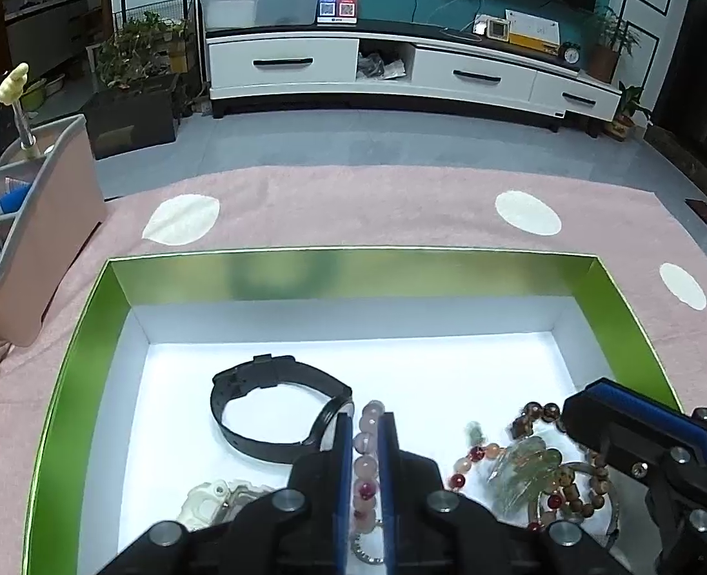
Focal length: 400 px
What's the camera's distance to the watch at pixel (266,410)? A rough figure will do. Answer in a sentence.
The watch at pixel (266,410) appears at a camera distance of 0.2 m.
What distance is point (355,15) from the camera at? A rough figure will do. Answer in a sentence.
The range from the camera to point (355,15) is 1.4 m.
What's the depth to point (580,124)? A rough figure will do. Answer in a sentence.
The photo places point (580,124) at a depth of 1.9 m.
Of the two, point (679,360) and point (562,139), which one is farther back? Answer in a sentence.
Between point (679,360) and point (562,139), the greater distance from the camera belongs to point (562,139).
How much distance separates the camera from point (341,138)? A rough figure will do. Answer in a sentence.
Seen from the camera, point (341,138) lies at a depth of 1.4 m.
